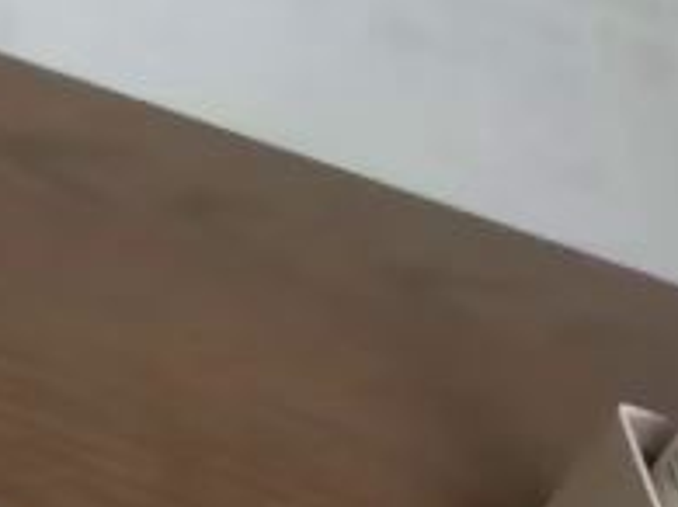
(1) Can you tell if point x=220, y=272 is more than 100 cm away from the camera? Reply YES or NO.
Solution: NO
